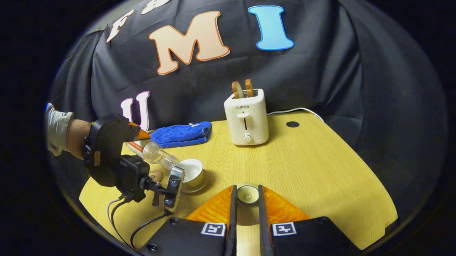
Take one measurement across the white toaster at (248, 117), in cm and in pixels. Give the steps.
True span ≈ 12.4 cm
Opposite edges: (227, 121), (266, 114)
Span in the image = √((266 - 227)² + (121 - 114)²) = 40 px
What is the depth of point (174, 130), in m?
0.615
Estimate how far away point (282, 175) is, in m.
0.307
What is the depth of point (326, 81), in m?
0.530
